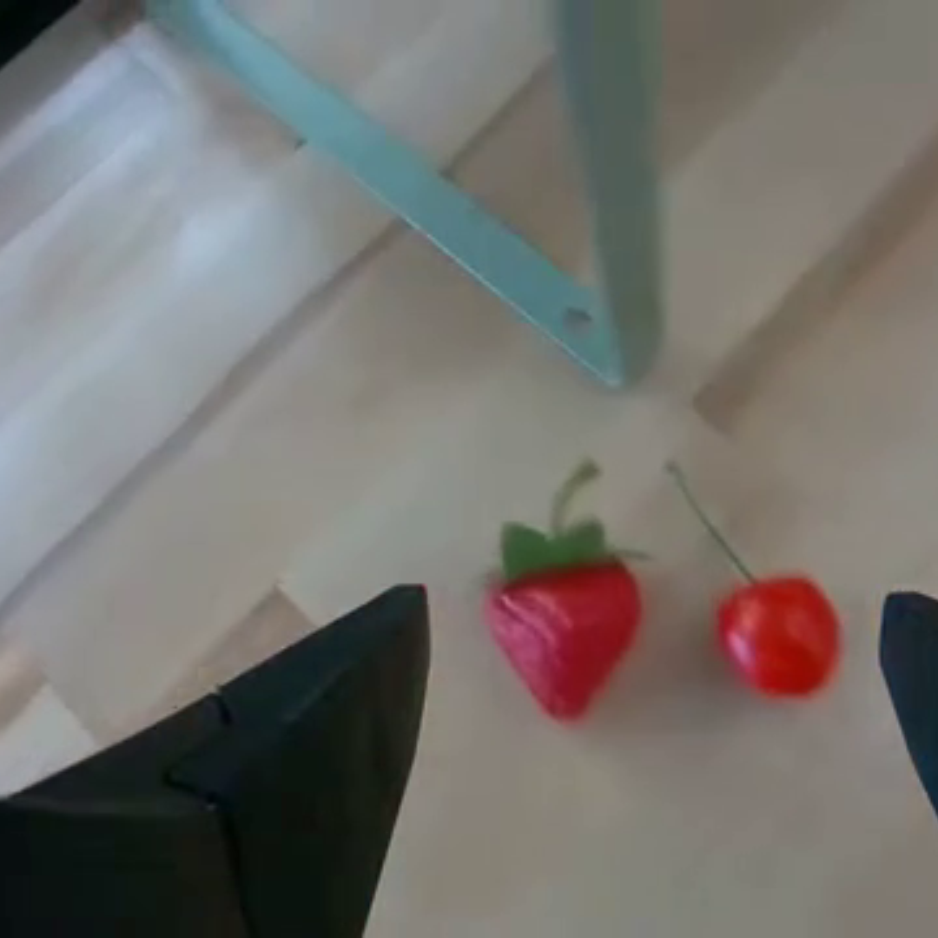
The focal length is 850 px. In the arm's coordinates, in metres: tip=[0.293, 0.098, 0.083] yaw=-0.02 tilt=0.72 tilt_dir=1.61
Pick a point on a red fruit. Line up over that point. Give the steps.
Red fruit: pixel (777, 624)
Spot straight below the gripper: (646, 695)
Gap right in the picture ≈ 0.026 m
Gap up in the picture ≈ 0.011 m
Picture right, in the arm's axes = (cos(yaw), sin(yaw)) = (cos(-0.02), sin(-0.02)) = (1.000, -0.020)
Picture up, in the arm's axes = (-sin(yaw), cos(yaw)) = (0.020, 1.000)
Move = gap right · picture right + gap up · picture up = 0.026 · (1.000, -0.020) + 0.011 · (0.020, 1.000) = (0.026, 0.010) m
Goal = tip + move = (0.293, 0.098) + (0.026, 0.010) = (0.319, 0.108) m
Distance to move = √(0.026² + 0.010²) = 0.028 m
Lined up before moving (within 0.02 m)? 0.028 ≥ 0.02, so no
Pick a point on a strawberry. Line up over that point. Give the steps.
Strawberry: pixel (564, 600)
Spot straight below the gripper: (646, 695)
Gap right in the picture ≈ -0.015 m
Gap up in the picture ≈ 0.014 m
Picture right, in the arm's axes = (cos(yaw), sin(yaw)) = (cos(-0.02), sin(-0.02)) = (1.000, -0.020)
Picture up, in the arm's axes = (-sin(yaw), cos(yaw)) = (0.020, 1.000)
Move = gap right · picture right + gap up · picture up = -0.015 · (1.000, -0.020) + 0.014 · (0.020, 1.000) = (-0.015, 0.014) m
Goal = tip + move = (0.293, 0.098) + (-0.015, 0.014) = (0.278, 0.112) m
Distance to move = √((-0.015)² + 0.014²) = 0.021 m
Lined up before moving (within 0.02 m)? 0.021 ≥ 0.02, so no
